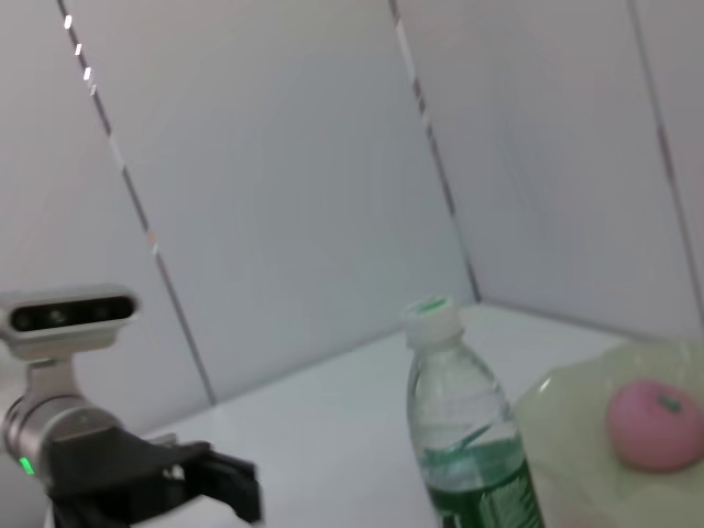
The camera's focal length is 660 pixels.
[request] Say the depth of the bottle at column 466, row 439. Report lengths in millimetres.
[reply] around 352 mm
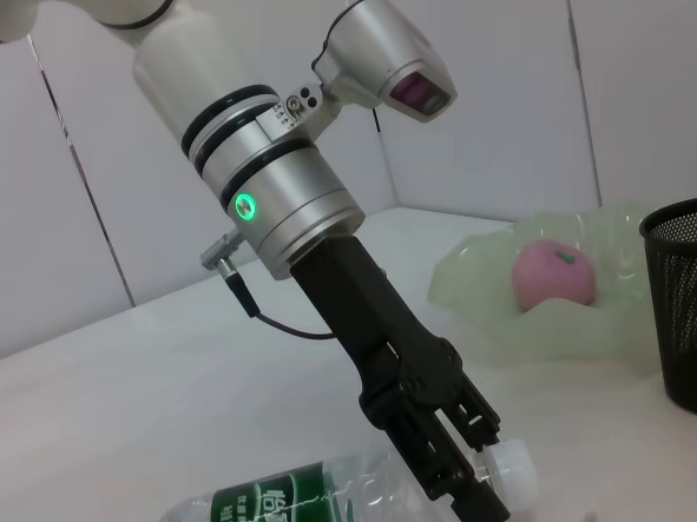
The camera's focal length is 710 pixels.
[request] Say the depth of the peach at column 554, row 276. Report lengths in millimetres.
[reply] around 543 mm
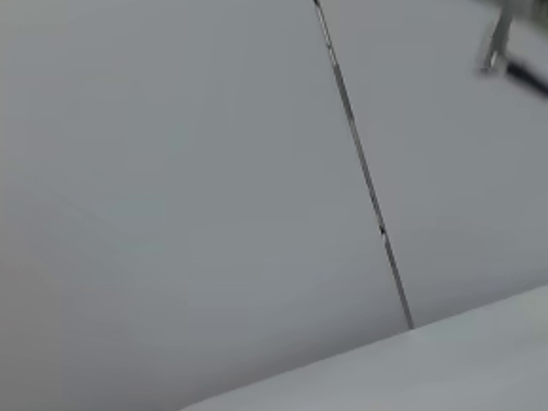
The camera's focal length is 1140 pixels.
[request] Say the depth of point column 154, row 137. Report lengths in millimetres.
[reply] around 879 mm
